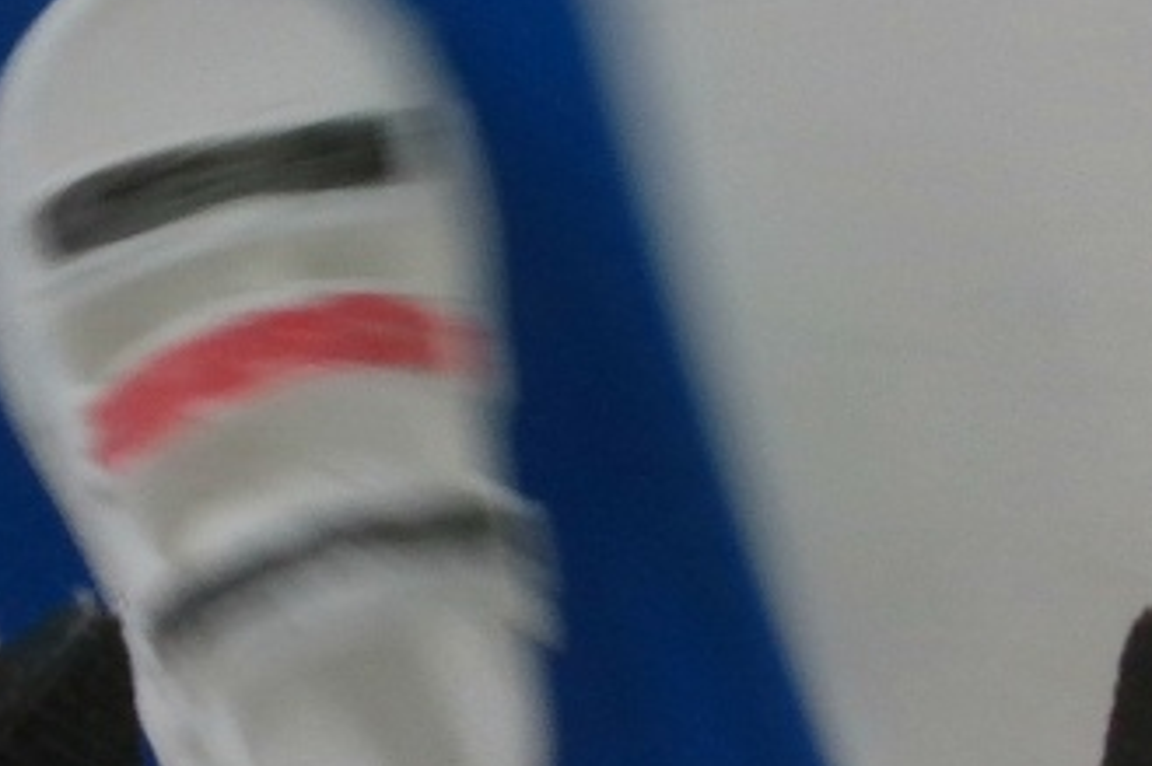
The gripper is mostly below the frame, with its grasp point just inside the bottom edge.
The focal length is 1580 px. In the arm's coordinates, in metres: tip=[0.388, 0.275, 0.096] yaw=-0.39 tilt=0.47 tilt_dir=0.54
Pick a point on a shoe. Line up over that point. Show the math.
Shoe: at (271, 393)
Spot straight below the gripper: (469, 659)
Offset right in the image ≈ -0.020 m
Offset up in the image ≈ 0.027 m
Image right, in the arm's axes = (cos(yaw), sin(yaw)) = (cos(-0.39), sin(-0.39)) = (0.925, -0.380)
Image up, in the arm's axes = (-sin(yaw), cos(yaw)) = (0.380, 0.925)
Move = offset right × image right + offset up × image up = -0.020 × (0.925, -0.380) + 0.027 × (0.380, 0.925) = (-0.008, 0.033) m
New position = tip + move = (0.388, 0.275) + (-0.008, 0.033) = (0.380, 0.308) m
Length of the move = √((-0.008)² + 0.033²) = 0.034 m
Lined up before moving (within 0.02 m)? 0.034 ≥ 0.02, so no
